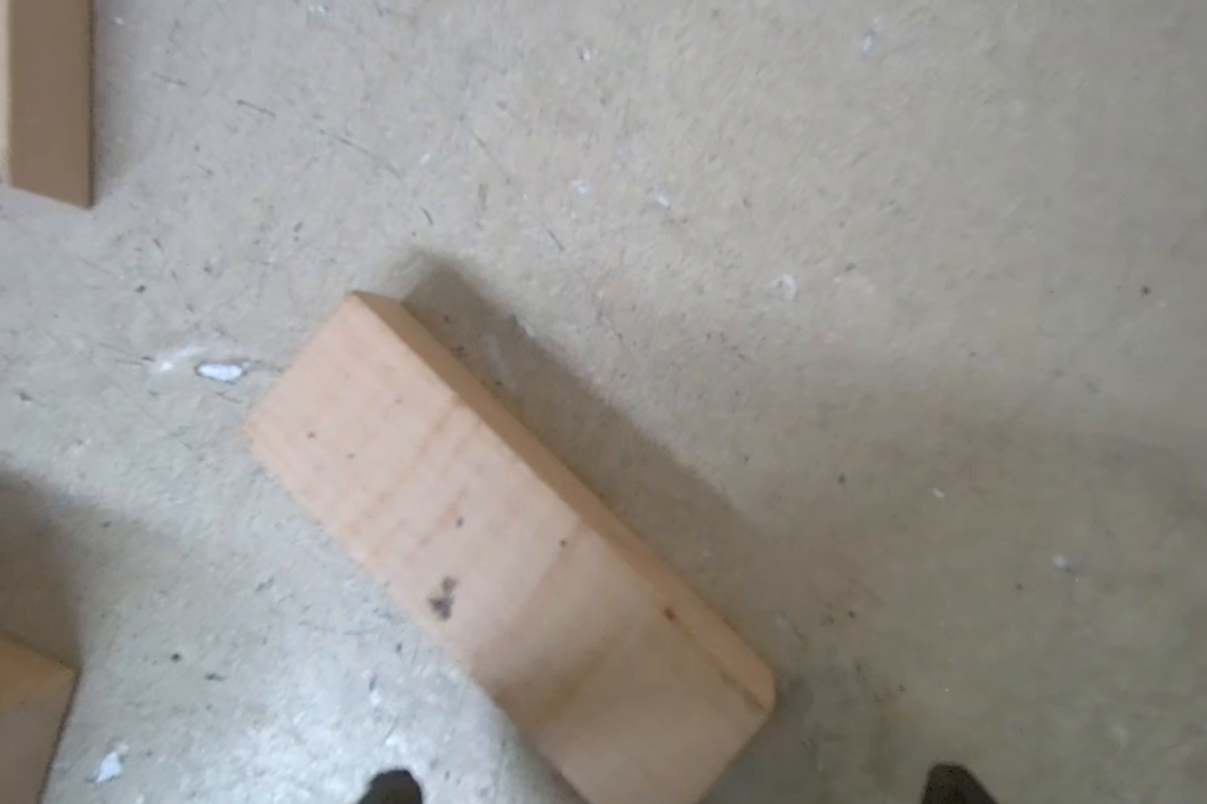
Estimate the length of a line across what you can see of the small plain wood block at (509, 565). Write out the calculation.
Actual size ≈ 7.5 cm
Endpoints: (298, 353), (721, 777)
Size in the image = √((721 − 298)² + (777 − 353)²) = 599 px
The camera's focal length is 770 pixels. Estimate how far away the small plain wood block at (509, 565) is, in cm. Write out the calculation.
Distance from the camera = focal length × actual size / size in the image = 770 × 7.5 / 599 = 9.6 cm
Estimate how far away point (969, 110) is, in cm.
10.9
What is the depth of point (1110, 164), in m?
0.107
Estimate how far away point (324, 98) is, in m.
0.119
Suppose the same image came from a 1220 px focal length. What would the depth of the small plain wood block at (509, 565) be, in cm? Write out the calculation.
Distance from the camera = focal length × actual size / size in the image = 1220 × 7.5 / 599 = 15.3 cm
